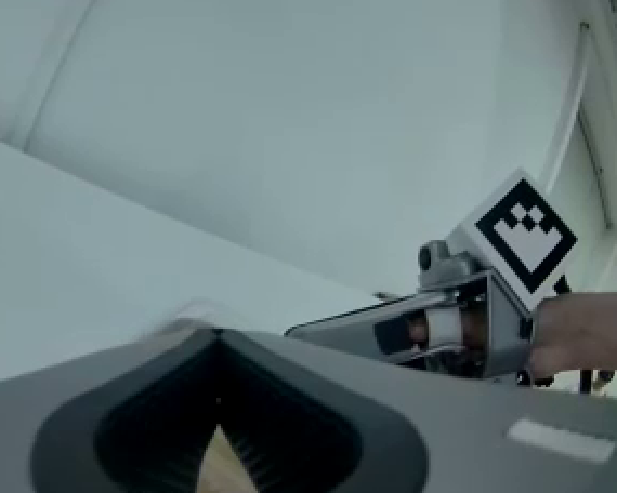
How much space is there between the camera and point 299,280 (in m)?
0.740

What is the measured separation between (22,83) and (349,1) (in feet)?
2.448

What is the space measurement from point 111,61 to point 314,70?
1.468ft

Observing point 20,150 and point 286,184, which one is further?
point 286,184

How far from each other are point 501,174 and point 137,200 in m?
1.349

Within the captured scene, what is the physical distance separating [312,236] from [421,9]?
698mm

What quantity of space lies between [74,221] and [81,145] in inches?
6.32

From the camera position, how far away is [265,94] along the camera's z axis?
0.644 metres

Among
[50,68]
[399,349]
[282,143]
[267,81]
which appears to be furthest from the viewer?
[282,143]

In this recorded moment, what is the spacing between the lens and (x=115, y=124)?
513mm

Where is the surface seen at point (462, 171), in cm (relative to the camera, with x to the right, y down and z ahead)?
(54.1, -23.7, 112.7)

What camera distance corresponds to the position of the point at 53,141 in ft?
1.520

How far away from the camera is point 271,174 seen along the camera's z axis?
736 millimetres

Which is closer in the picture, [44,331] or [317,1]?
[44,331]

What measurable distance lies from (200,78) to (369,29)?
0.453 metres

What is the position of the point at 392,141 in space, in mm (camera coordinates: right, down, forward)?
(242, -280, 893)

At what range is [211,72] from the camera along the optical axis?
1.853 ft

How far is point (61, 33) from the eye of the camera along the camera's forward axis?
385mm

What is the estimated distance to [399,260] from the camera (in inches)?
44.03

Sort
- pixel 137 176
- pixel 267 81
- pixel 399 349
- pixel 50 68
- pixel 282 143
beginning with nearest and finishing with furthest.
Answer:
1. pixel 399 349
2. pixel 50 68
3. pixel 137 176
4. pixel 267 81
5. pixel 282 143

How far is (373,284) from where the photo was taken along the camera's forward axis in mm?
1099

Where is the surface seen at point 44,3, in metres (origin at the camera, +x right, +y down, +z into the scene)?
(-0.448, -0.421, 0.342)
